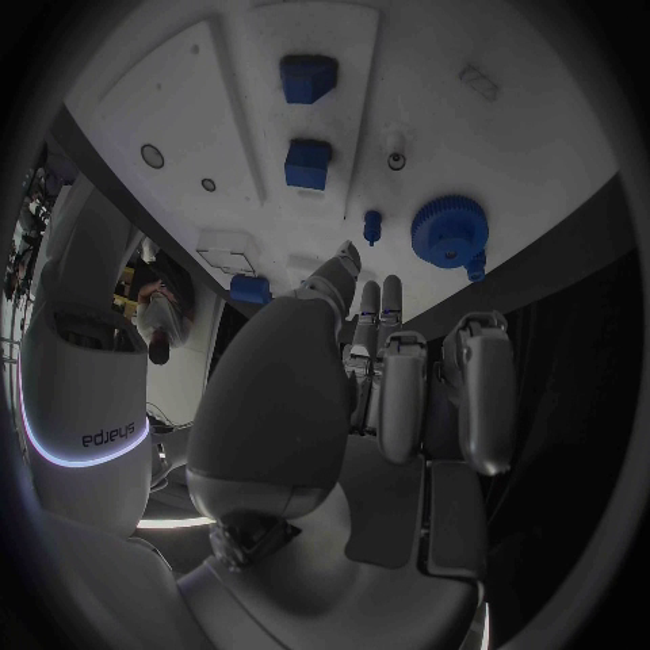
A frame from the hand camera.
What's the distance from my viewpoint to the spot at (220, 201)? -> 4.7 in
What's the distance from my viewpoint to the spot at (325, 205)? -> 4.6 in
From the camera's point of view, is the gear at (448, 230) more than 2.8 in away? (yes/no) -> yes
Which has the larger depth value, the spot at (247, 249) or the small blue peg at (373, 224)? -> the spot at (247, 249)
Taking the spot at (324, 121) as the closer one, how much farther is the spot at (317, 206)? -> 2.0 in
